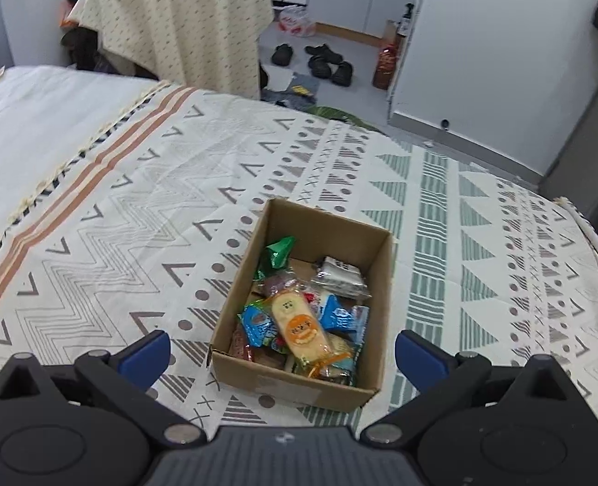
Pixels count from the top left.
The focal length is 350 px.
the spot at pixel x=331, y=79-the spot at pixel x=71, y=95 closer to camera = The spot at pixel x=71, y=95.
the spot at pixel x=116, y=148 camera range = 56.4 cm.
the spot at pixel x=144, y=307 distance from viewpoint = 37.6 cm.
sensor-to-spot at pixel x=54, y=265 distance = 38.6 cm.
